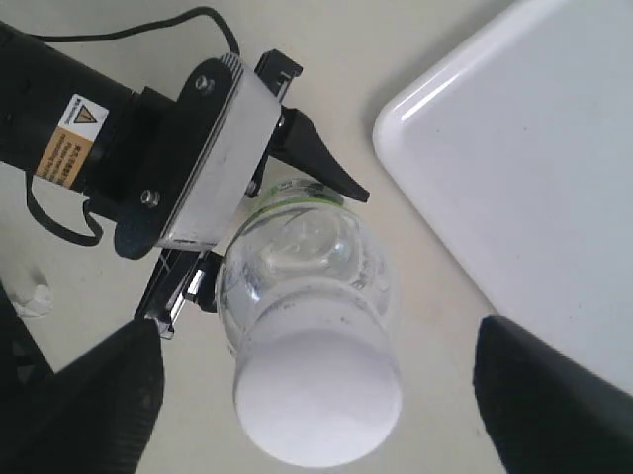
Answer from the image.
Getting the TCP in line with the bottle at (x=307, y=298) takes zero centimetres left and one centimetre up.
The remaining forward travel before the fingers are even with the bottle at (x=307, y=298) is one centimetre.
